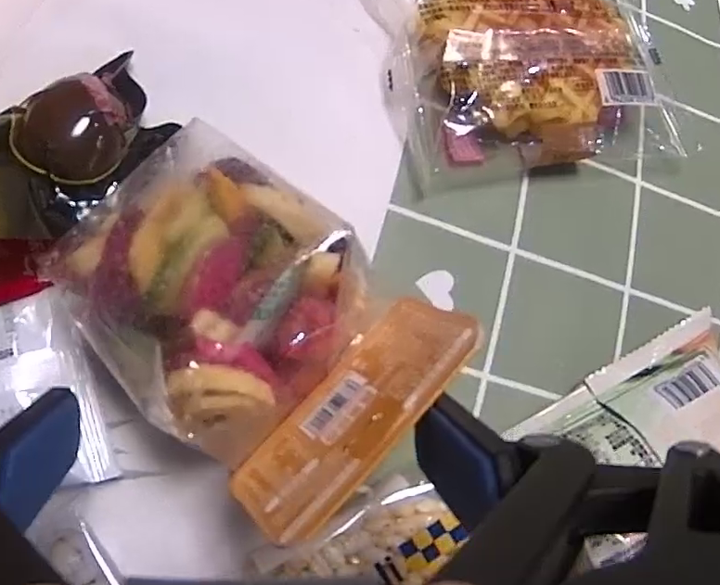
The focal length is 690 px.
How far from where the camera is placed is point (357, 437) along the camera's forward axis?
160 mm

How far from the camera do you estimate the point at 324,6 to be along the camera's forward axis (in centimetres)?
26.5

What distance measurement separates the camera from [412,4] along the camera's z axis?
0.841ft

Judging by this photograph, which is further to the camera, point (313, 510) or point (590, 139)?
point (590, 139)

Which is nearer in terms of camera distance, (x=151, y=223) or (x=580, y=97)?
(x=151, y=223)

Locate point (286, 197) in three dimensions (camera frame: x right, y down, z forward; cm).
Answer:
(-2.0, -2.6, 18.7)

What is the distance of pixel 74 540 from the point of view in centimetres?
18.6

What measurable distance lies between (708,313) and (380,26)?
17.3 centimetres

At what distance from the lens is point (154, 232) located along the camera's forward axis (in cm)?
18.2

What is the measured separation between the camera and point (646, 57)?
259 millimetres

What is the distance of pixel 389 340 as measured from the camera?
6.88 inches

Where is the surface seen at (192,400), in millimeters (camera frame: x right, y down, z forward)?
(-41, 28, 169)

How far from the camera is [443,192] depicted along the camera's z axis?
25.1 centimetres

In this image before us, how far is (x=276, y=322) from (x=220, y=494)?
2.69 inches

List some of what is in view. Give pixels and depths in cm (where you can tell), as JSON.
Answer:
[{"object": "orange translucent hard-plastic case", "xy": [353, 400], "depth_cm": 16.8}, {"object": "clear-wrapped waffle cake", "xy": [523, 58]}, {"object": "dark foil-wrapped chocolate ball", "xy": [65, 133], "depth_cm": 20.1}]

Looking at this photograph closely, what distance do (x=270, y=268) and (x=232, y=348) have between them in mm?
23

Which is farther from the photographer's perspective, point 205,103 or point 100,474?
point 205,103

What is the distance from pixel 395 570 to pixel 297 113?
0.529ft
